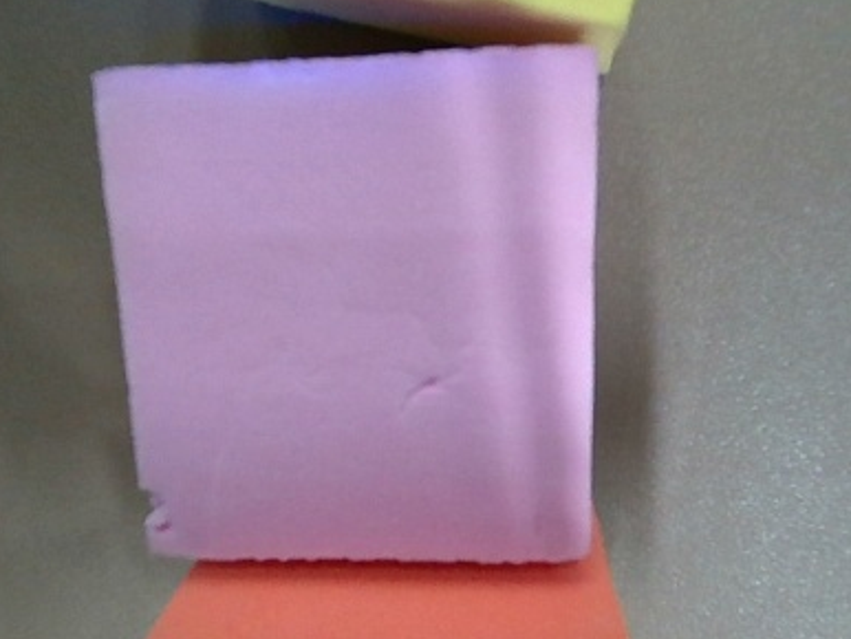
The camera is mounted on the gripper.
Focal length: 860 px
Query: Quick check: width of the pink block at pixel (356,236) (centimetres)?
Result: 6
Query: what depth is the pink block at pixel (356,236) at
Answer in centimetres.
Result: 10
